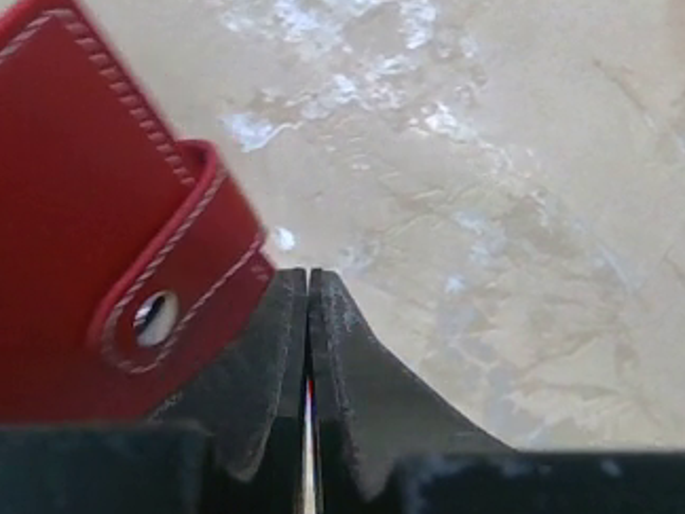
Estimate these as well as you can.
Can you tell me whether the point at (341,208) or the point at (136,299) is closer to the camera?
a. the point at (136,299) b. the point at (341,208)
a
I'd like the distance from the camera to the point at (301,392).
a. 29 cm b. 9 cm c. 16 cm d. 50 cm
b
Is distance camera to the point at (400,100) smaller than 20 cm?
a. Yes b. No
b
nearer the camera? the point at (464,402) or the point at (47,233)
a. the point at (47,233) b. the point at (464,402)
a
How long would a straight line from the point at (47,233) to the point at (400,100) be?
a. 4 cm b. 14 cm c. 8 cm d. 24 cm
d
What's the depth to the point at (305,261)?
a. 15 cm b. 23 cm c. 35 cm
c
